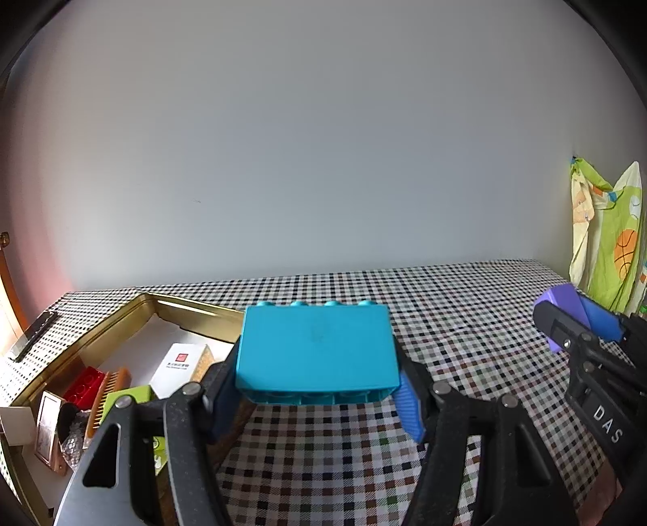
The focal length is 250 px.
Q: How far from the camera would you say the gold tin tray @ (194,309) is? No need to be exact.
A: 9 inches
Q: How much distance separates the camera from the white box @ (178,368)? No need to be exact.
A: 6 inches
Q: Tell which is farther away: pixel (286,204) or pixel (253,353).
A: pixel (286,204)
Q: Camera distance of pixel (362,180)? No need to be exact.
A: 13 inches
